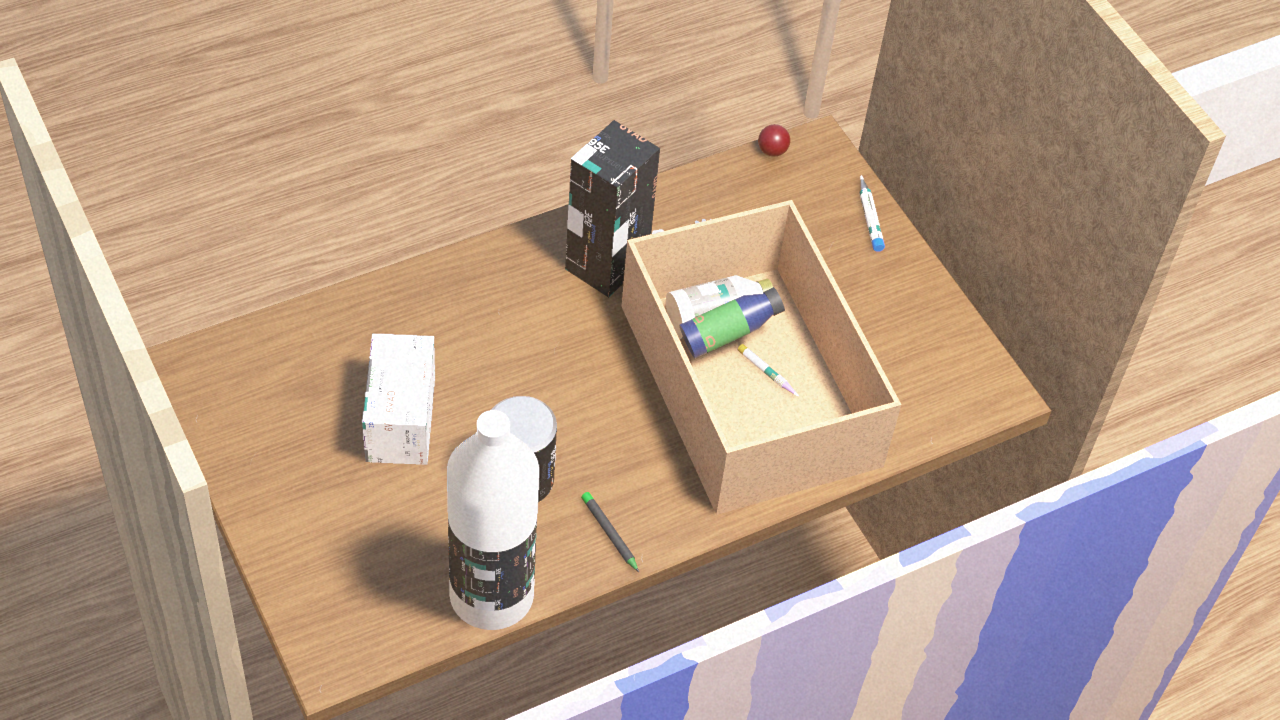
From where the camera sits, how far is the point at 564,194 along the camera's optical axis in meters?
3.495

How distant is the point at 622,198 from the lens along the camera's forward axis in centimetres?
226.7

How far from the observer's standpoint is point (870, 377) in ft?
7.325

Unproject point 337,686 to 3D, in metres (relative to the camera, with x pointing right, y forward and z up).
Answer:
(-0.305, 2.077, -0.330)

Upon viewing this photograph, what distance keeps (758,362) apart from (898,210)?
307mm

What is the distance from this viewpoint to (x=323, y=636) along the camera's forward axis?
6.922ft

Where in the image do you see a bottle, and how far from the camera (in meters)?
(492, 525), 1.963 meters

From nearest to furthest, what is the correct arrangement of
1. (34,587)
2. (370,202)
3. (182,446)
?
(182,446), (34,587), (370,202)

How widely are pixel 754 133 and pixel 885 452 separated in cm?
144.5

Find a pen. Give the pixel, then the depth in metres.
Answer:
(765, 368), 2.334 metres

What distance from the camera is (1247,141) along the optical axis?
354.3 centimetres

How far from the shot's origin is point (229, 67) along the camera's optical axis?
3.622 m

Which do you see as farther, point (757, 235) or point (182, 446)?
point (757, 235)

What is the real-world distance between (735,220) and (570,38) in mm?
1472

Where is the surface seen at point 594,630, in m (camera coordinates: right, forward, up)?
(-0.066, 3.000, -0.394)

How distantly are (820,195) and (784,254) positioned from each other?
148 millimetres

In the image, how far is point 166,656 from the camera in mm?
2541

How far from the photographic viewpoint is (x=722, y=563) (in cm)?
308.1

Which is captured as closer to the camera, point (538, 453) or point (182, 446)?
point (182, 446)
